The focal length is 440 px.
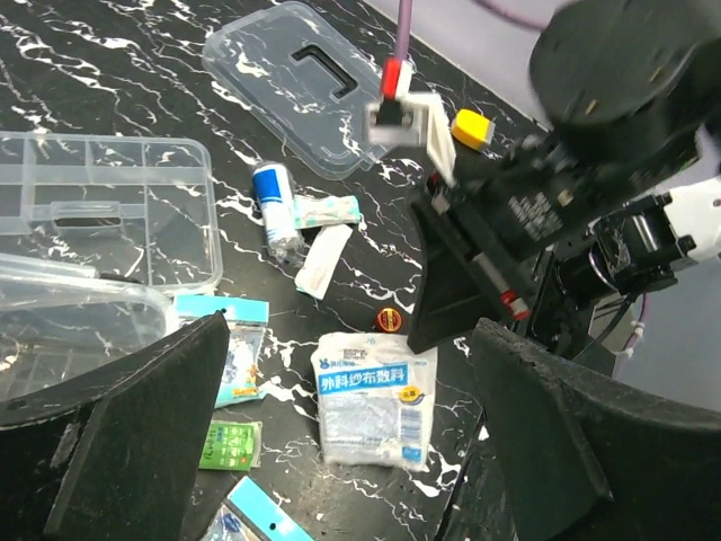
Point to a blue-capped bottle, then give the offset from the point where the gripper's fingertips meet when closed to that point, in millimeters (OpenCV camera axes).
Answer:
(270, 214), offset (-74, -74, 262)

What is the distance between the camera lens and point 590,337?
0.511 meters

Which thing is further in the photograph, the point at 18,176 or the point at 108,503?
the point at 18,176

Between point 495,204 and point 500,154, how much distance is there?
381mm

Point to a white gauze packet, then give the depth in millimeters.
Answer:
(372, 399), 339 millimeters

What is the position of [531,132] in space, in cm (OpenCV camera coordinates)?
(25.9, -20.4, 63.5)

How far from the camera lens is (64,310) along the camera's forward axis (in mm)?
347

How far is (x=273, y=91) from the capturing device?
507 millimetres

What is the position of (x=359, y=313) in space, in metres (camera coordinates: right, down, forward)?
(0.007, 0.039, 0.429)

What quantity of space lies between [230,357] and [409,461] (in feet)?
0.545

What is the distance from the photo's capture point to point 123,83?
0.447m

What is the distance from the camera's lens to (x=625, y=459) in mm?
65

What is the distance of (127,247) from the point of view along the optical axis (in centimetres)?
38.2

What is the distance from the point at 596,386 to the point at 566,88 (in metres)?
0.133

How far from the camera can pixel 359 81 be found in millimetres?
553

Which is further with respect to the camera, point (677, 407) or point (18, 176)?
point (18, 176)

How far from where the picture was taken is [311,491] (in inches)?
13.87

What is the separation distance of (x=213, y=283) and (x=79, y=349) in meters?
0.112

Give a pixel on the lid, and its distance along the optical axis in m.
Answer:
[294, 56], 0.517 m

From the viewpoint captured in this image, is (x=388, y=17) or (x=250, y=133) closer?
(x=250, y=133)
